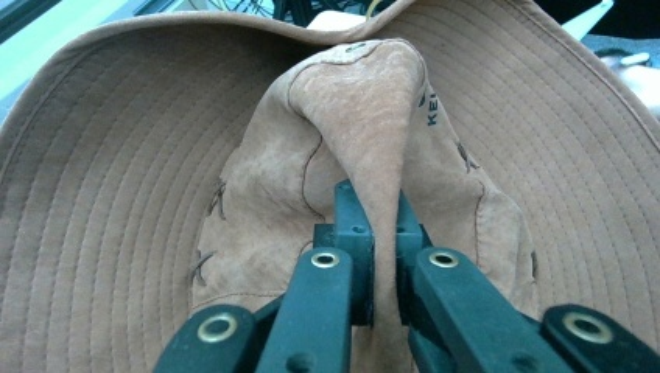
1. the spot at pixel [319, 294] or the spot at pixel [100, 16] nearer to camera
The closer one is the spot at pixel [319, 294].
2. Give me the direct distance from the spot at pixel [379, 266] to the spot at pixel [217, 313]. [cm] No need to be exact.
Straight line: 4cm.
3. Could you figure out which of the spot at pixel [217, 313] and the spot at pixel [397, 258] is farther away?
It's the spot at pixel [397, 258].
4. Give the depth of the spot at pixel [379, 266] relative to the camera. [cm] No need to be exact.
Approximately 8cm.
5. From this vantage point, how far off is the spot at pixel [349, 243] in cm? No need to be exact.
I'd say 8cm.
6. Check whether the distance from the camera to the spot at pixel [383, 283] exceeds 5cm.
Yes
